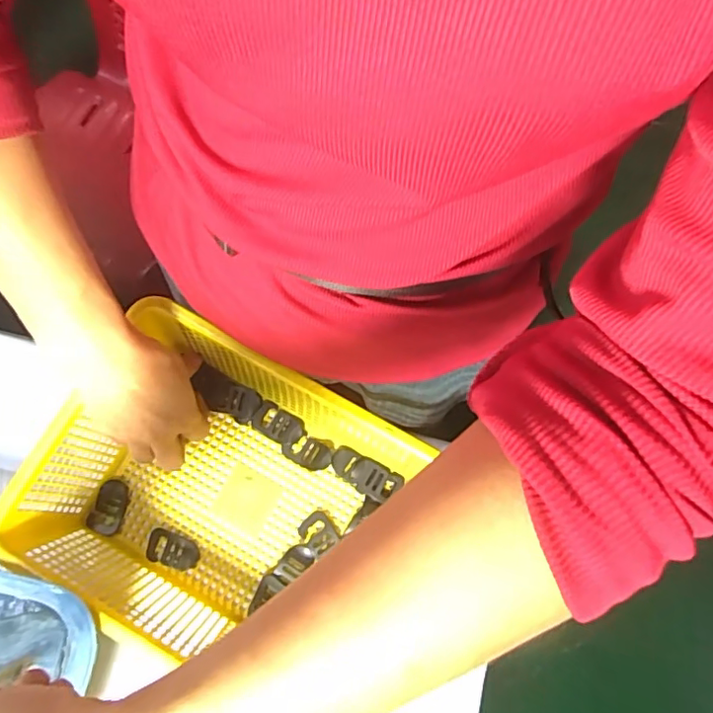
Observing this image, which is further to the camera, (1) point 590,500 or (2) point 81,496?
(2) point 81,496

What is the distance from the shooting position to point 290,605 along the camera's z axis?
16.8 centimetres

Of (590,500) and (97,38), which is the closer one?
(590,500)

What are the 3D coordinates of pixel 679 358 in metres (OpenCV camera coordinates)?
(0.086, 0.001, 0.146)

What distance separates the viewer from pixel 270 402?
0.470 m

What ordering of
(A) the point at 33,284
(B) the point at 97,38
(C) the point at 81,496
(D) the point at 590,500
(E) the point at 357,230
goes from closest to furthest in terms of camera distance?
(D) the point at 590,500 → (E) the point at 357,230 → (A) the point at 33,284 → (C) the point at 81,496 → (B) the point at 97,38

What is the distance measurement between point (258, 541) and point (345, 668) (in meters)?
0.312

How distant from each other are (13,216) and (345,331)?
0.603 feet

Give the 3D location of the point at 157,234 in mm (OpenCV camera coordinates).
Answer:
(-126, -77, 350)

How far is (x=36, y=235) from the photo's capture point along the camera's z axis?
29.2 cm

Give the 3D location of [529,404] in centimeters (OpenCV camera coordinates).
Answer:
(5.3, 1.5, 16.9)

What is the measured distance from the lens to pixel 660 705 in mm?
1275

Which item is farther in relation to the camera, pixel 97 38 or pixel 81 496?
pixel 97 38

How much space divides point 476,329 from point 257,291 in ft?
0.449

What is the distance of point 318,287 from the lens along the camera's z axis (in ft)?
1.007

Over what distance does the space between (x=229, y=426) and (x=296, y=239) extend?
0.244 meters

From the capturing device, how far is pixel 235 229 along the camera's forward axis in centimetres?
28.3

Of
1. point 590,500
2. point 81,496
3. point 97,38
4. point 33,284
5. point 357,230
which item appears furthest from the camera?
point 97,38

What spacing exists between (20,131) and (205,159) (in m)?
0.106

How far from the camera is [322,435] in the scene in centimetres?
47.2

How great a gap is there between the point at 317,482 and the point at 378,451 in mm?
62

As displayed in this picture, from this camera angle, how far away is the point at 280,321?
12.95 inches

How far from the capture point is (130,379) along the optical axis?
1.123 feet
